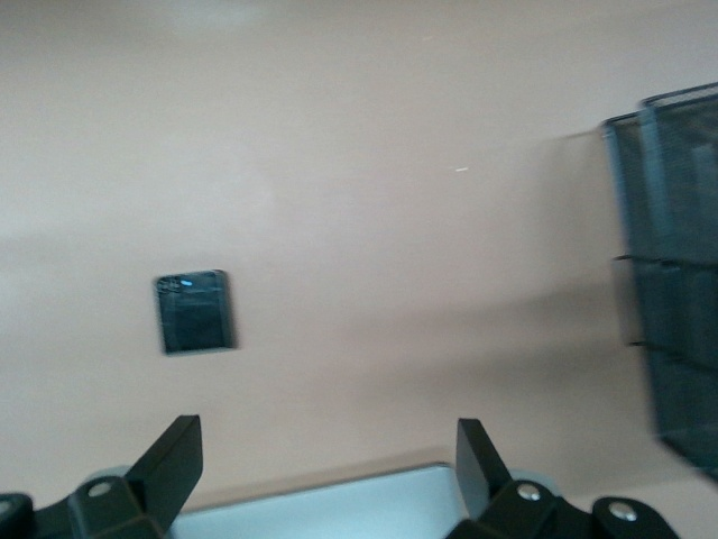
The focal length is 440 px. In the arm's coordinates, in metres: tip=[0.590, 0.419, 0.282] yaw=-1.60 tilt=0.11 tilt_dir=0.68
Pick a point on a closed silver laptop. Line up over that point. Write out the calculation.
Closed silver laptop: pixel (337, 506)
Going straight down, the gripper lands at: (367, 319)
Error right in the picture ≈ -0.034 m
Error up in the picture ≈ -0.197 m
Picture right, in the arm's axes = (cos(yaw), sin(yaw)) = (cos(-1.60), sin(-1.60)) = (-0.029, -1.000)
Picture up, in the arm's axes = (-sin(yaw), cos(yaw)) = (1.000, -0.029)
Move = error right * picture right + error up * picture up = -0.034 * (-0.029, -1.000) + (-0.197) * (1.000, -0.029) = (-0.196, 0.040) m
Goal = tip + move = (0.590, 0.419) + (-0.196, 0.040) = (0.394, 0.459) m
Distance to move = sqrt((-0.196)^2 + 0.040^2) = 0.200 m
Already lined up (within 0.02 m)? 0.200 >= 0.02, so no
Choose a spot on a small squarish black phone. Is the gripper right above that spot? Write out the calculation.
Small squarish black phone: pixel (195, 311)
Going straight down, the gripper lands at: (367, 319)
Error right in the picture ≈ -0.179 m
Error up in the picture ≈ 0.010 m
Picture right, in the arm's axes = (cos(yaw), sin(yaw)) = (cos(-1.60), sin(-1.60)) = (-0.029, -1.000)
Picture up, in the arm's axes = (-sin(yaw), cos(yaw)) = (1.000, -0.029)
Move = error right * picture right + error up * picture up = -0.179 * (-0.029, -1.000) + 0.010 * (1.000, -0.029) = (0.015, 0.179) m
Goal = tip + move = (0.590, 0.419) + (0.015, 0.179) = (0.605, 0.598) m
Distance to move = sqrt(0.015^2 + 0.179^2) = 0.180 m
Lined up (within 0.02 m)? 0.180 >= 0.02, so no
